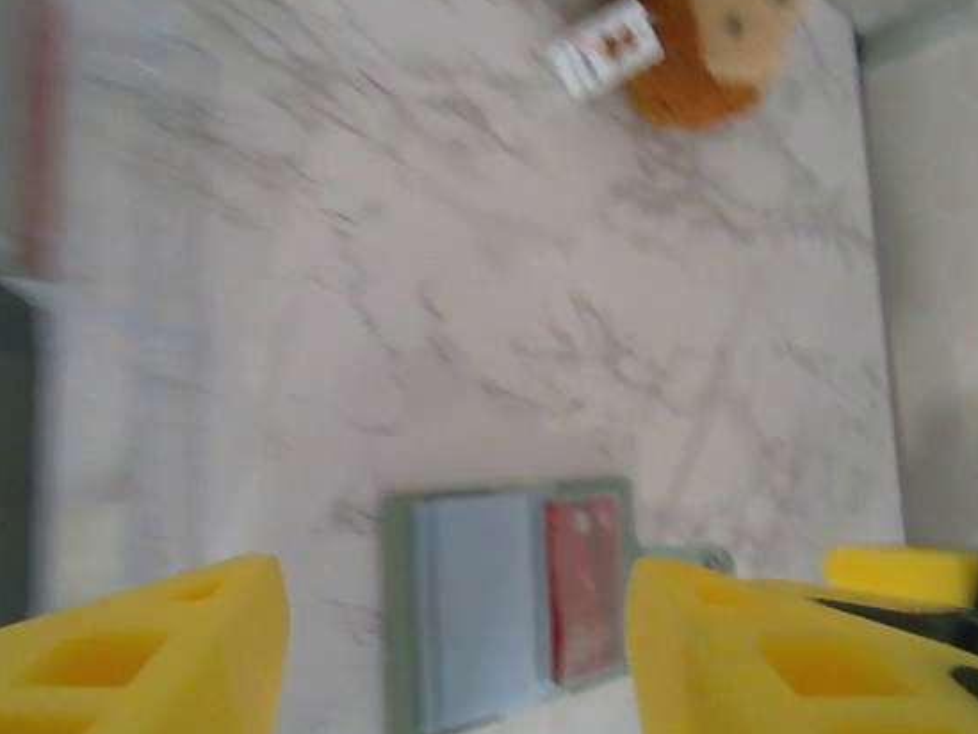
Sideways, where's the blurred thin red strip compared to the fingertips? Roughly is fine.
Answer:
141 millimeters to the left
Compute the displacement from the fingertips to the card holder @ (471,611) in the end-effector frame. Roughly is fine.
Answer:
6 millimeters to the right / 164 millimeters down / 144 millimeters forward
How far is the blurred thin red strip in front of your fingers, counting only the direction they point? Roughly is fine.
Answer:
about 171 millimeters
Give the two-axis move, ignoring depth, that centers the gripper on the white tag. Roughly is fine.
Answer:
79 millimeters to the right / 43 millimeters up
